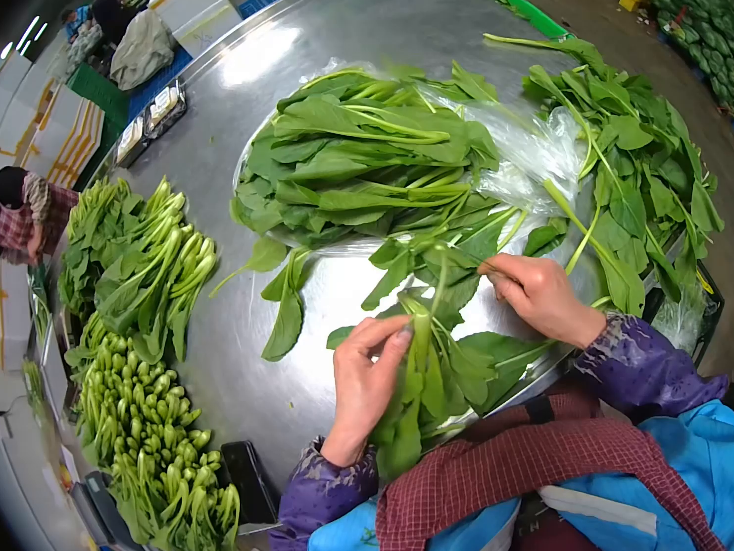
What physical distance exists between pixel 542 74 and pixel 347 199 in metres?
0.40

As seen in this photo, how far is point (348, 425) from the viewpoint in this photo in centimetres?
25.2

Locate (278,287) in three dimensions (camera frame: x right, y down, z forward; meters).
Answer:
(-0.137, 0.018, 0.458)

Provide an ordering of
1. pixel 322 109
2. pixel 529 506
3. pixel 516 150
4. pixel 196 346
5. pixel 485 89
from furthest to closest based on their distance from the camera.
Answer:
pixel 196 346
pixel 485 89
pixel 516 150
pixel 322 109
pixel 529 506

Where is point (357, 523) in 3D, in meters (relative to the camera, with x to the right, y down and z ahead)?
(-0.015, 0.202, 0.191)

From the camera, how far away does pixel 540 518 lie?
13.4 cm

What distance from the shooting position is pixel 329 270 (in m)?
0.48

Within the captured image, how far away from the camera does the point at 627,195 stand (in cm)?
34.2

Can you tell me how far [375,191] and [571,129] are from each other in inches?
12.92

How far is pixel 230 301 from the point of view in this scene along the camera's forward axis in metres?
0.51

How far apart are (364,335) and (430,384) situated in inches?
3.94

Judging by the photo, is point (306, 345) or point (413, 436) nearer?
point (413, 436)

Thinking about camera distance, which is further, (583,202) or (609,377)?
(583,202)

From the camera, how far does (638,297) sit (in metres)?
0.32

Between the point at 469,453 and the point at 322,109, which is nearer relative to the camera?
the point at 469,453

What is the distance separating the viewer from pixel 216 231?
0.54 meters

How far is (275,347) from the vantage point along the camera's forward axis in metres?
0.47

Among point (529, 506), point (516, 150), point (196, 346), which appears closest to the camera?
point (529, 506)

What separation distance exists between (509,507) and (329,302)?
384mm

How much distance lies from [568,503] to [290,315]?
42.5 cm

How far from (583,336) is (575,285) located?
0.18 m

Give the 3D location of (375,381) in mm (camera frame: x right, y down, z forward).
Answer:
(7, 94, 260)

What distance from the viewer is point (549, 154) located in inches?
13.66
